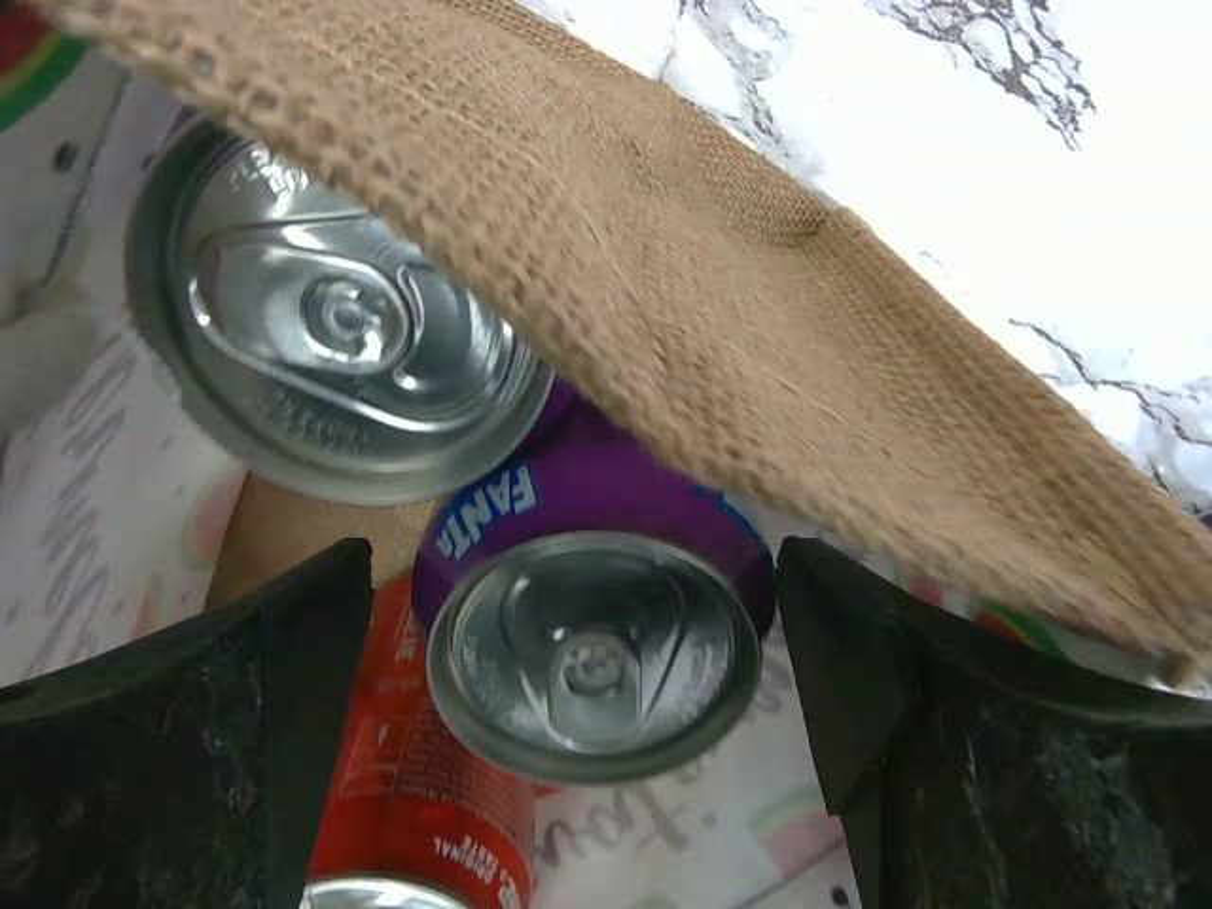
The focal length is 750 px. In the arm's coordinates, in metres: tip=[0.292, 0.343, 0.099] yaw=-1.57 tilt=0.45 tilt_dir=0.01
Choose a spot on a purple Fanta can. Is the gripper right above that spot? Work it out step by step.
Purple Fanta can: at (595, 588)
Going straight down, the gripper lands at: (575, 549)
Gap right in the image ~ 0.005 m
Gap up in the image ~ 0.012 m (measured in the arm's xy plane; from this camera angle, the point appears below the landing spot)
Image right, in the arm's axes = (cos(yaw), sin(yaw)) = (cos(-1.57), sin(-1.57)) = (0.001, -1.000)
Image up, in the arm's axes = (-sin(yaw), cos(yaw)) = (1.000, 0.001)
Move = gap right * image right + gap up * image up = 0.005 * (0.001, -1.000) + 0.012 * (1.000, 0.001) = (0.012, -0.005) m
New position = tip + move = (0.292, 0.343) + (0.012, -0.005) = (0.304, 0.338) m
Distance to move = sqrt(0.012**2 + (-0.005)**2) = 0.013 m
Lined up (within 0.02 m)? 0.013 < 0.02, so yes
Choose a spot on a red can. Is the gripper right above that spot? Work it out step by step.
Red can: at (427, 824)
Going straight down, the gripper lands at: (575, 549)
Gap right in the image ~ -0.033 m
Gap up in the image ~ -0.064 m
Image right, in the arm's axes = (cos(yaw), sin(yaw)) = (cos(-1.57), sin(-1.57)) = (0.001, -1.000)
Image up, in the arm's axes = (-sin(yaw), cos(yaw)) = (1.000, 0.001)
Move = gap right * image right + gap up * image up = -0.033 * (0.001, -1.000) + (-0.064) * (1.000, 0.001) = (-0.064, 0.033) m
New position = tip + move = (0.292, 0.343) + (-0.064, 0.033) = (0.228, 0.376) m
Distance to move = sqrt((-0.064)**2 + 0.033**2) = 0.072 m
Lined up (within 0.02 m)? 0.072 >= 0.02, so no
